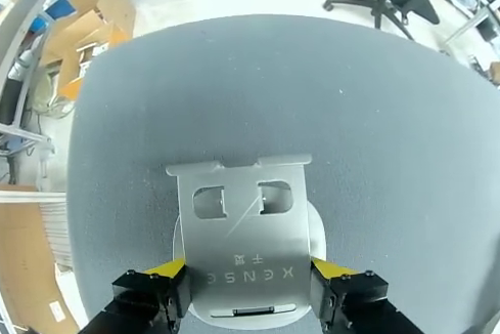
would the stand at (x=242, y=222) be more than 10cm across
No.

I'd like the distance from the camera to the stand at (x=242, y=222).
10.2cm.

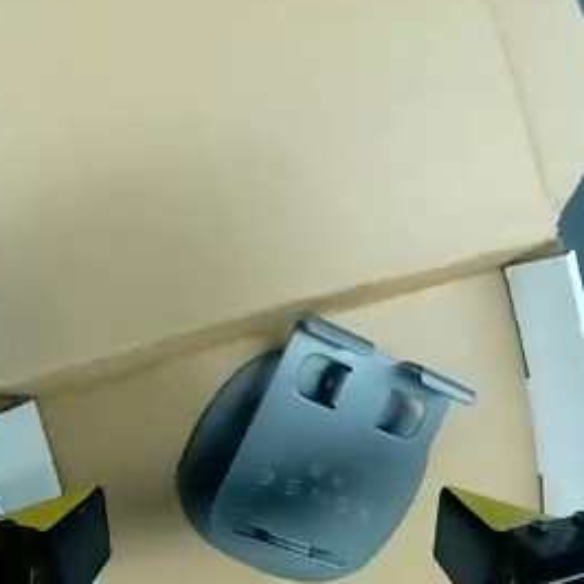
would the phone stand at (x=306, y=462) be more than 3cm across
Yes.

I'd like the distance from the camera to the lid at (x=207, y=102).
11.2cm.

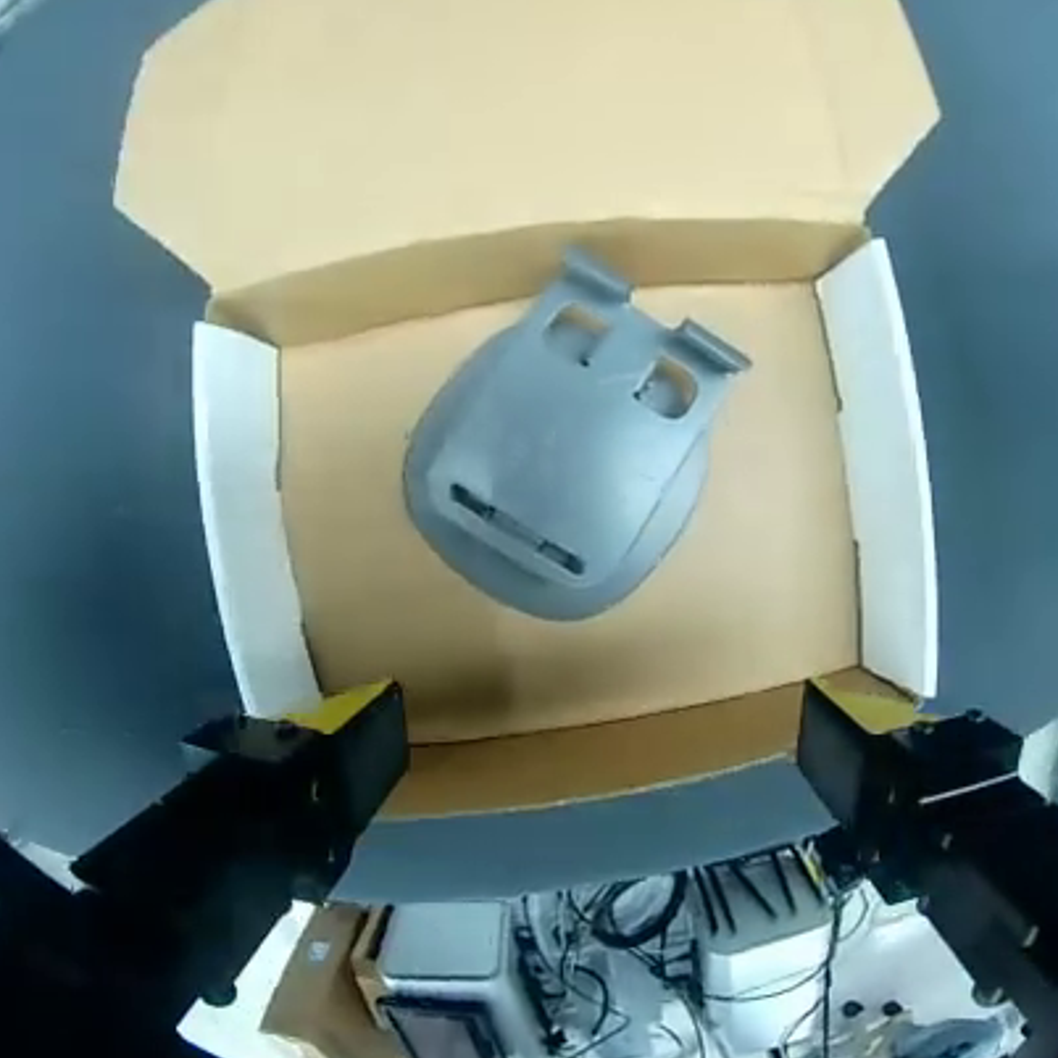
would the grey metal phone stand at (x=556, y=467) be more than 10cm across
No.

I'd like the distance from the camera to the grey metal phone stand at (x=556, y=467).
16.1cm.

